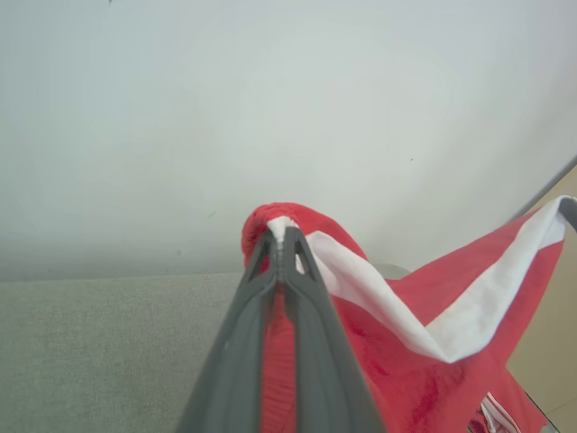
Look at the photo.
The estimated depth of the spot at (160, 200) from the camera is 0.408 m.
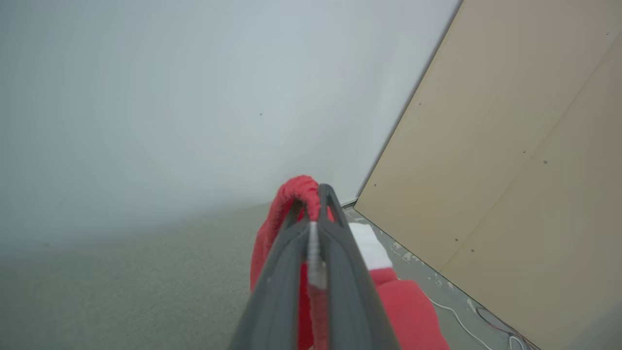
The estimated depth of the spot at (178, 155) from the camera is 0.515 m.
